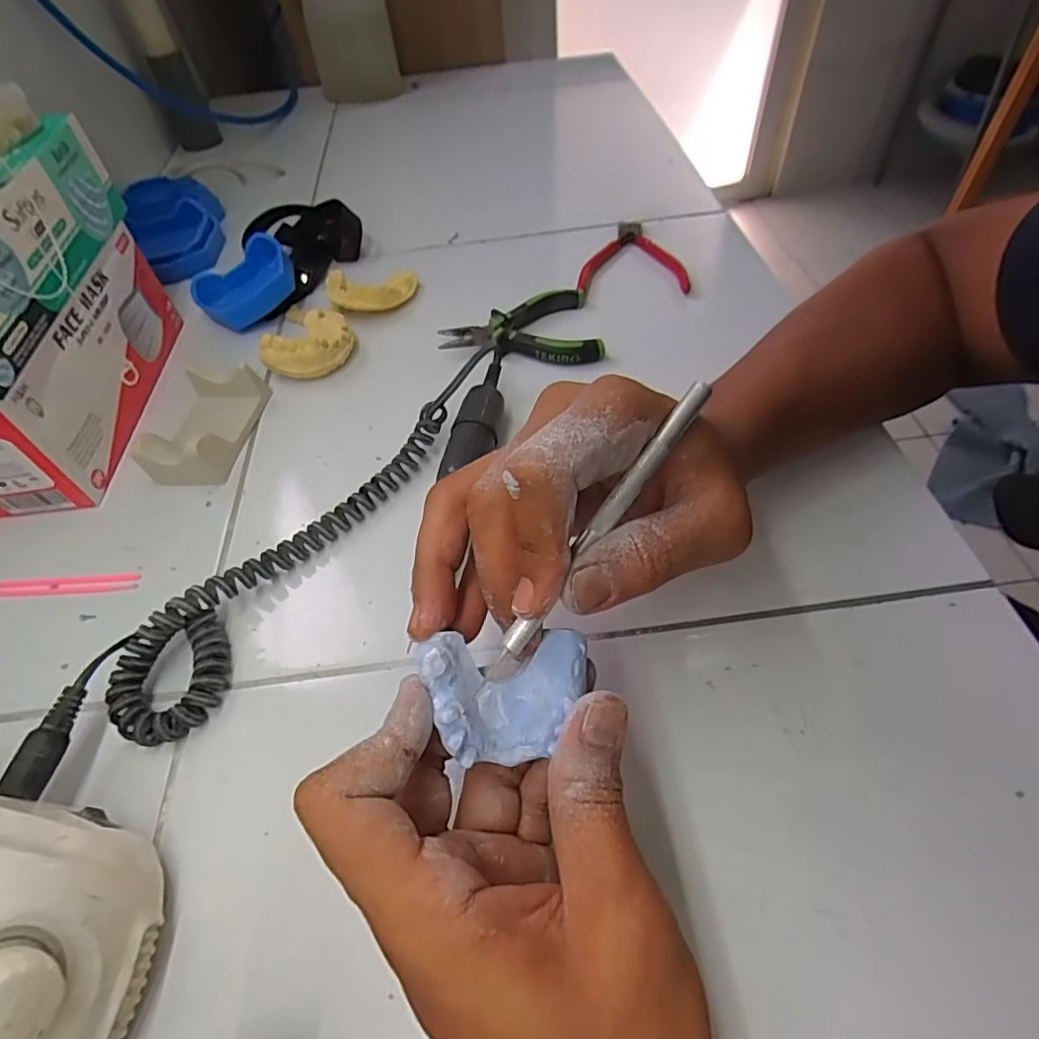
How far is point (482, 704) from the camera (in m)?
0.183
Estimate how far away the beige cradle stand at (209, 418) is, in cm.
38.2
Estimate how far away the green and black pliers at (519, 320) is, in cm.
42.4
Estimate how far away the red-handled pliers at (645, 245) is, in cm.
48.6
